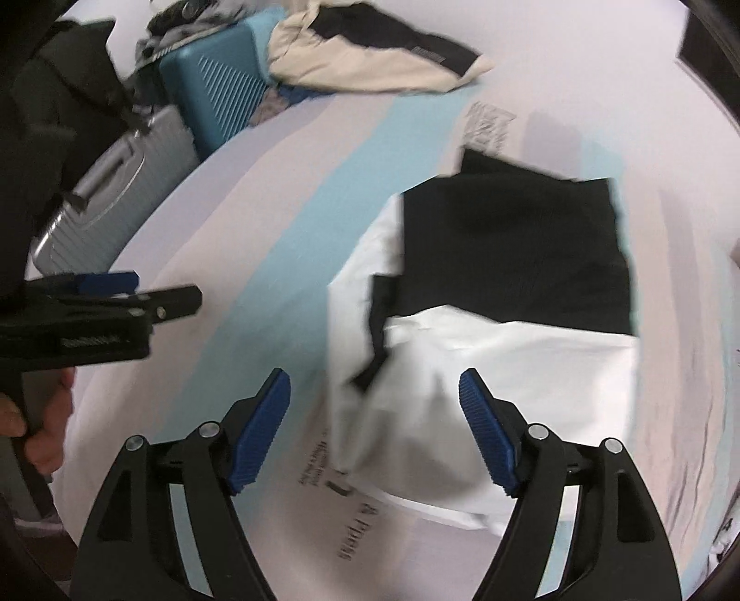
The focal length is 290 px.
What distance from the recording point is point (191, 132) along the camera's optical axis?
45.1cm

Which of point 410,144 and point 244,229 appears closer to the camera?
point 244,229

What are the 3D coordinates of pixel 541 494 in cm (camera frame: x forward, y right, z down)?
(4.5, 3.7, 4.4)

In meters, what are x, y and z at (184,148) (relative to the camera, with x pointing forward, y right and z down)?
(0.450, -0.424, -0.329)

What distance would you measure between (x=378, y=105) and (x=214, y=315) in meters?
0.529

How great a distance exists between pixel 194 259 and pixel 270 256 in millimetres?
127

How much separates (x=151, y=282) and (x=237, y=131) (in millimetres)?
436

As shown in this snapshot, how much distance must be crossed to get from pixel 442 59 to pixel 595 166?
44.3cm

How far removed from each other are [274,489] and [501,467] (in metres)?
0.249

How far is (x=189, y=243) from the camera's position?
361mm

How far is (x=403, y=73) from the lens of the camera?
1.631 feet

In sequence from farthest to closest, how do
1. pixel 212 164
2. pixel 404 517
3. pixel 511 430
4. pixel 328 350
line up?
pixel 212 164 > pixel 328 350 > pixel 404 517 > pixel 511 430

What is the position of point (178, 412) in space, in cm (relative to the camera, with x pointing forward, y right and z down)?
(24.9, -23.0, 13.1)

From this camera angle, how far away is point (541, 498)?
4.4 cm

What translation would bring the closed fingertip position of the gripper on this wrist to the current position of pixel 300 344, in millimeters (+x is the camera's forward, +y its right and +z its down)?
(167, -84, 13)

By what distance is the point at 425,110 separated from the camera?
508mm

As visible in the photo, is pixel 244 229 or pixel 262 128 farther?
pixel 262 128

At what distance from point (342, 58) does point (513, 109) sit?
0.434 m

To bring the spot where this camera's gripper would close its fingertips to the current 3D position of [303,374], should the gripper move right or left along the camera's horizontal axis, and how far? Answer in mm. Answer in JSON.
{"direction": "left", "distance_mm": 78}

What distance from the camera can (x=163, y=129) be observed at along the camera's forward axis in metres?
0.373

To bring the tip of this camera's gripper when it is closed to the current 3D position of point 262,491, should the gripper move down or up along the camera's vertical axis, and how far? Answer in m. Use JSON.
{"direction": "down", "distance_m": 0.155}

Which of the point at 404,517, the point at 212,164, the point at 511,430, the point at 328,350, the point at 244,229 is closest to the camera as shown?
the point at 511,430

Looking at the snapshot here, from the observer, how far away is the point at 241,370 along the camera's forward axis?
278 millimetres

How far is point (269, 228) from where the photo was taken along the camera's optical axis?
0.373 metres

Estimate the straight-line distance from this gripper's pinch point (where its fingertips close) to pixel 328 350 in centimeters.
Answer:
16.3

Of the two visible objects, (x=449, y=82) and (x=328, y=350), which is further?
(x=449, y=82)

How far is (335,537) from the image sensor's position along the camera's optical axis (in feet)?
0.644
